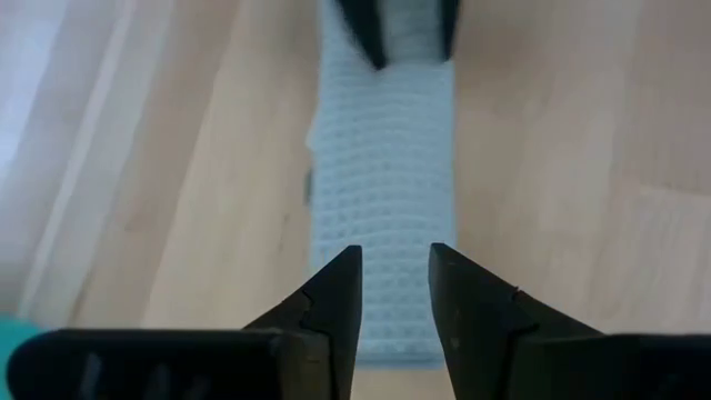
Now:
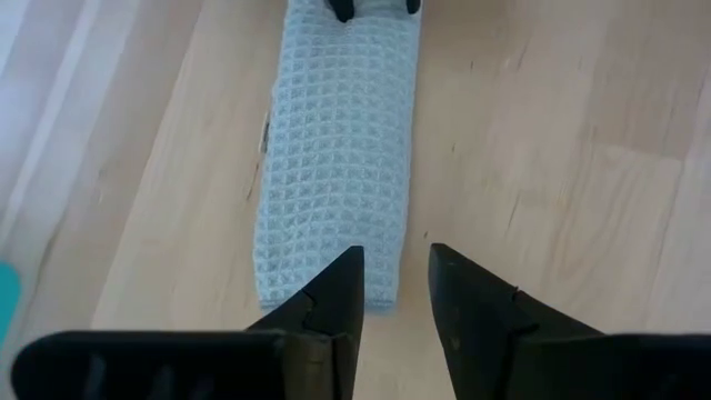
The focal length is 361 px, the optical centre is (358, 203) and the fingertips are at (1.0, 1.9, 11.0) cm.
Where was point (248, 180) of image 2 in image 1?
[279, 232]
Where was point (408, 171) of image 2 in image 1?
[451, 222]
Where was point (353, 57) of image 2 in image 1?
[391, 107]
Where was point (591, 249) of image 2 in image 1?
[629, 292]
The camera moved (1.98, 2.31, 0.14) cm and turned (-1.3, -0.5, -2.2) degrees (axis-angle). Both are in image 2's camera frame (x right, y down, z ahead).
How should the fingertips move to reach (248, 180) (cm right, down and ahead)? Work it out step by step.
In image 1: (279, 232)
Lens distortion: small
Corrected for the turn = (279, 232) rotated by (1.3, 0.5, 2.2) degrees = (282, 221)
Disparity in y = 221 − 180 = 41 px
Pixels from centre = 221 − 203 = 18 px
Depth = (focal length × move down − pixels from centre × move ahead) ÷ disparity = (361 × 2.31 − 18 × 0.14) ÷ 41 = (833.91 − 2.52) ÷ 41 = 831.39 ÷ 41 = 20.3 cm
Right of the camera = (x − centre x) × depth ÷ focal length = (248 − 358) × 20.3 ÷ 361 = -6.2 cm
Down from the camera = (y − centre y) × depth ÷ focal length = (180 − 203) × 20.3 ÷ 361 = -1.3 cm
Offset = (right, down, depth) − fingertips = (-6.2, -1.3, 20.3) − (1.0, 1.9, 11.0) = (-7.2, -3.2, 9.3) cm
Would the fingertips close on that exact spot? no
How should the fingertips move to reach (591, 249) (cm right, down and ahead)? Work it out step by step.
In image 1: (629, 292)
Lens distortion: small
Corrected for the turn = (629, 292) rotated by (1.3, 0.5, 2.2) degrees = (629, 294)
Disparity in y = 294 − 249 = 45 px
Pixels from centre = 294 − 203 = 91 px
Depth = (focal length × move down − pixels from centre × move ahead) ÷ disparity = (361 × 2.31 − 91 × 0.14) ÷ 45 = (833.91 − 12.74) ÷ 45 = 821.17 ÷ 45 = 18.2 cm
Right of the camera ≈ 11.9 cm
Down from the camera ≈ 2.4 cm
Offset = (right, down, depth) − fingertips = (11.9, 2.4, 18.2) − (1.0, 1.9, 11.0) = (10.9, 0.5, 7.2) cm
Would the fingertips close on that exact spot? no
